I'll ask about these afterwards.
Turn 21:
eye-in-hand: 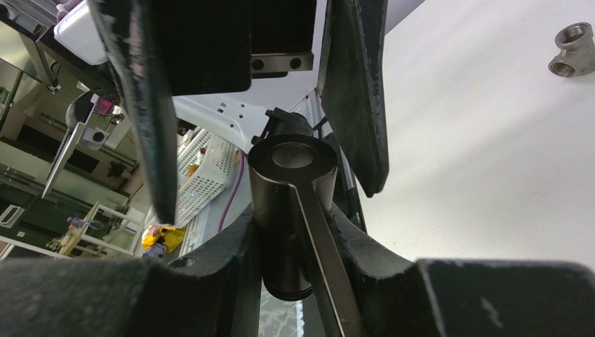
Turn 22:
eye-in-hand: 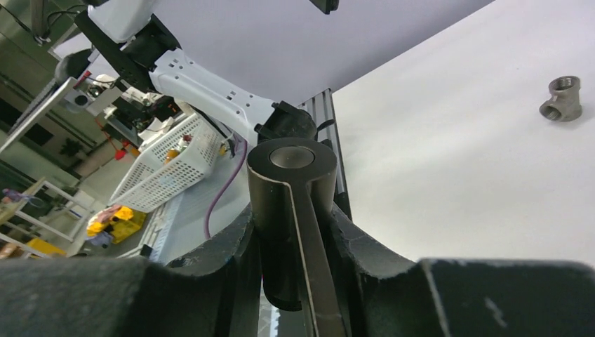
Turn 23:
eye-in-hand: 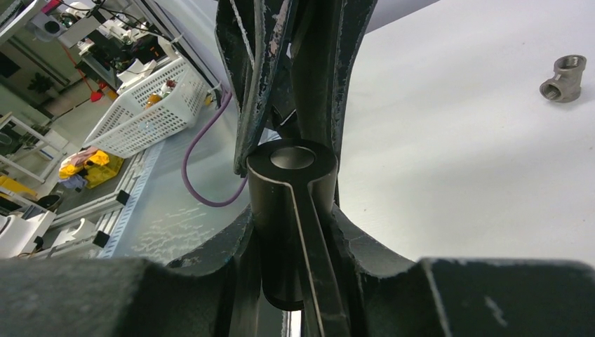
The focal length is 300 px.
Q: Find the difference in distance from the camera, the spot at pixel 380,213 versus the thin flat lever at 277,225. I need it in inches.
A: Approximately 10.8 inches.
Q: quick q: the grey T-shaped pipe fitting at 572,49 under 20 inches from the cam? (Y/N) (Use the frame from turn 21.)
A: Y.
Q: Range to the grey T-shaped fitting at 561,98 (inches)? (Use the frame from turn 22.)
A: Approximately 12.8 inches.
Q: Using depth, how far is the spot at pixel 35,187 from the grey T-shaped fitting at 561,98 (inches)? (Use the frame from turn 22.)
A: Approximately 201.8 inches.
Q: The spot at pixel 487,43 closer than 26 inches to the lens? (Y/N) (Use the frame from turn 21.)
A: Y.
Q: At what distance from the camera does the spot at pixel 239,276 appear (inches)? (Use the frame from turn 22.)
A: Approximately 2.7 inches.
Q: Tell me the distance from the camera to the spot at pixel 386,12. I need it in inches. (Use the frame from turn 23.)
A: Approximately 25.5 inches.
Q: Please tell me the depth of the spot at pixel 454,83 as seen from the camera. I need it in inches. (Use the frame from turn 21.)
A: Approximately 16.5 inches.
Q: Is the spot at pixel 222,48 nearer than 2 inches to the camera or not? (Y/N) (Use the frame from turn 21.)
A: N.
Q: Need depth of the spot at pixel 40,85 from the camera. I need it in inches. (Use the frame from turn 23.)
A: Approximately 165.2 inches.
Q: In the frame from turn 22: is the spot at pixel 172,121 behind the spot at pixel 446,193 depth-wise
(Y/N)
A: Y.
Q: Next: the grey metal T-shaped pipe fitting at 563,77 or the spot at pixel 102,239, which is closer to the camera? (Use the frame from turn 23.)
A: The grey metal T-shaped pipe fitting at 563,77.
